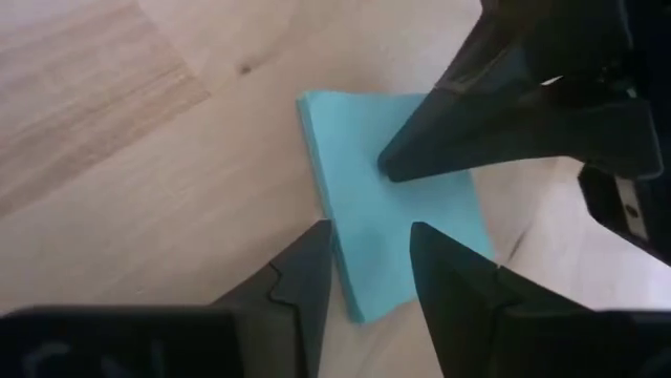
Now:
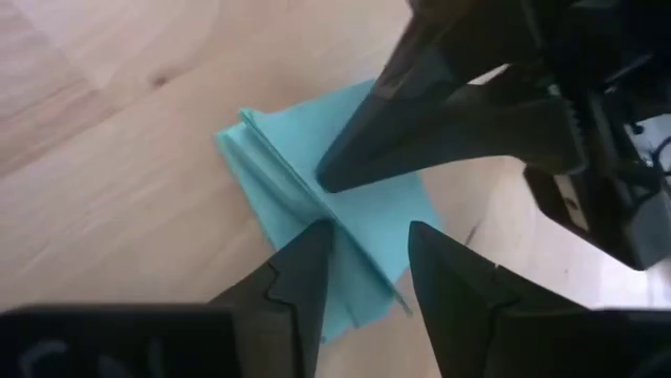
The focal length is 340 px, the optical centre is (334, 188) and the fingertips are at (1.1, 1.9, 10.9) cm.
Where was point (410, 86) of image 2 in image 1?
[486, 82]
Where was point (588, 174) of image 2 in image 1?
[658, 181]
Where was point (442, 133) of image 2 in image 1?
[513, 127]
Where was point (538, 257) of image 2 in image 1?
[583, 268]
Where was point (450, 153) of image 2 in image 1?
[515, 151]
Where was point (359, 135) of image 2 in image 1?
[426, 124]
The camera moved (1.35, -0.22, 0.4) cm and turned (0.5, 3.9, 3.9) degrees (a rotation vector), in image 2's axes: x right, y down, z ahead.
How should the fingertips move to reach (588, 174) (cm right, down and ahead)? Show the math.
Same point in image 1: (658, 181)
Lens distortion: small
With the camera's turn undone = (658, 181) rotated by (-0.5, -3.9, -3.9) degrees = (615, 164)
Parallax in x = 615 − 588 = 27 px
Pixels from centre = 615 − 334 = 281 px
Depth = (focal length × move right − pixels from centre × move ahead) ÷ parallax = (340 × 1.35 − 281 × 0.4) ÷ 27 = (459 − 112.4) ÷ 27 = 346.6 ÷ 27 = 12.8 cm
Right of the camera ≈ 9.7 cm
Down from the camera ≈ -0.5 cm
Offset = (right, down, depth) − fingertips = (9.7, -0.5, 12.8) − (1.1, 1.9, 10.9) = (8.6, -2.4, 1.9) cm
Is that point where the fingertips would close? no
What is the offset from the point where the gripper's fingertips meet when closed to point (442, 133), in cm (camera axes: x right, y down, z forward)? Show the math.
Same point in image 1: (513, 127)
Lens distortion: small
With the camera's turn undone = (513, 127) rotated by (-0.5, -3.9, -3.9) degrees = (480, 121)
Parallax in x = 480 − 442 = 38 px
Pixels from centre = 480 − 334 = 146 px
Depth = (focal length × move right − pixels from centre × move ahead) ÷ parallax = (340 × 1.35 − 146 × 0.4) ÷ 38 = (459 − 58.4) ÷ 38 = 400.6 ÷ 38 = 10.5 cm
Right of the camera = (x − centre x) × depth ÷ focal length = (442 − 334) × 10.5 ÷ 340 = 3.3 cm
Down from the camera = (y − centre y) × depth ÷ focal length = (133 − 188) × 10.5 ÷ 340 = -1.7 cm
Offset = (right, down, depth) − fingertips = (3.3, -1.7, 10.5) − (1.1, 1.9, 10.9) = (2.2, -3.6, -0.4) cm
Is that point where the fingertips would close? no
